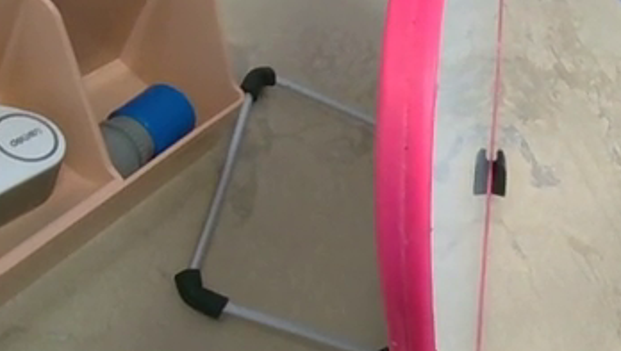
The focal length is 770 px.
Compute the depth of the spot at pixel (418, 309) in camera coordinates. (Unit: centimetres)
9.3 cm
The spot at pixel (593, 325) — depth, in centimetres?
48.2 cm
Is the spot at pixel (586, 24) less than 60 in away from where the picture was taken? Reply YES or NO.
YES
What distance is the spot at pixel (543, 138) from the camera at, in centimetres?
57.5 cm
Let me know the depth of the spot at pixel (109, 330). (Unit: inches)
13.0 in
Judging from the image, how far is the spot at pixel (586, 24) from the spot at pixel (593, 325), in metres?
0.350 m
